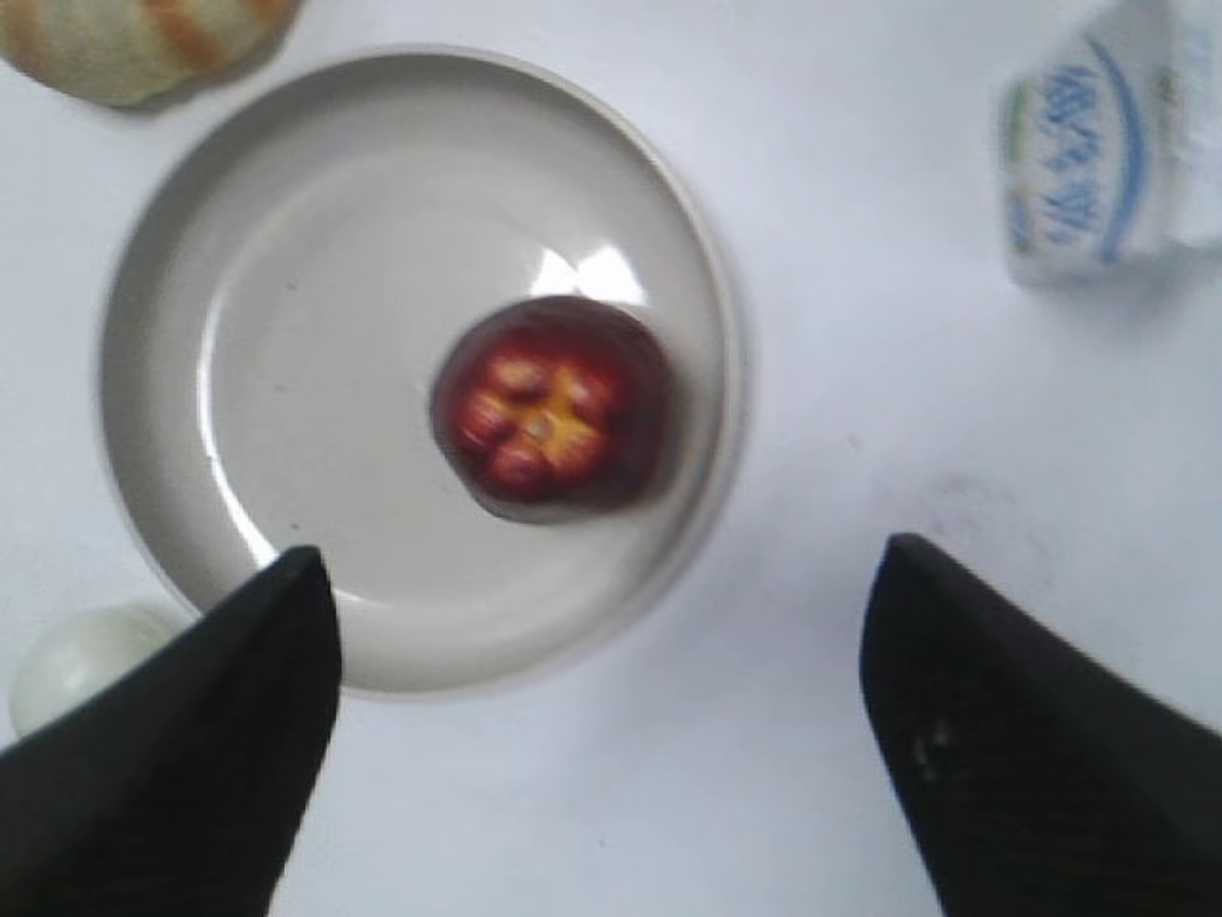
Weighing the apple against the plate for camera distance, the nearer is the apple.
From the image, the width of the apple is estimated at 7 cm.
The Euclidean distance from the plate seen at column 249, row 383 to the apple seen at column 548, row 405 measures 12 cm.
